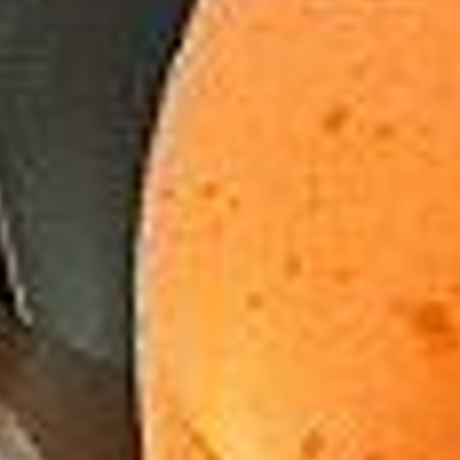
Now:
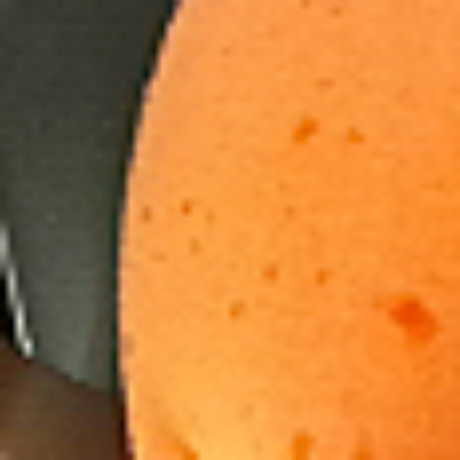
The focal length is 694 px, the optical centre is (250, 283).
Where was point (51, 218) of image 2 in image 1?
[49, 203]
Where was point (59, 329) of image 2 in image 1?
[58, 312]
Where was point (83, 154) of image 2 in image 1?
[79, 140]
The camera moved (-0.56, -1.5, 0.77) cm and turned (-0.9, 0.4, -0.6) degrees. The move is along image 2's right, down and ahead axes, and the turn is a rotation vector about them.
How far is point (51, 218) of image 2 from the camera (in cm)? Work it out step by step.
In image 1: (49, 203)
Lens distortion: small
Without the rotation = (49, 203) rotated by (0.9, -0.4, 0.6) degrees = (44, 190)
Shift in y = 190 - 218 = -28 px
Pixels from centre = 190 - 283 = -93 px
Depth = (focal length × move down - pixels from centre × move ahead) / shift = (694 × (-1.5) - (-93) × 0.77) / (-28) = (-1041 - (-71.61)) / (-28) = -969.39 / (-28) = 34.6 cm
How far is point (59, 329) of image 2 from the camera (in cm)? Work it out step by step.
In image 1: (58, 312)
Lens distortion: small
Without the rotation = (58, 312) rotated by (0.9, -0.4, 0.6) degrees = (53, 299)
Shift in y = 299 - 329 = -30 px
Pixels from centre = 299 - 283 = 16 px
Depth = (focal length × move down - pixels from centre × move ahead) / shift = (694 × (-1.5) - 16 × 0.77) / (-30) = (-1041 - 12.32) / (-30) = -1053.32 / (-30) = 35.1 cm
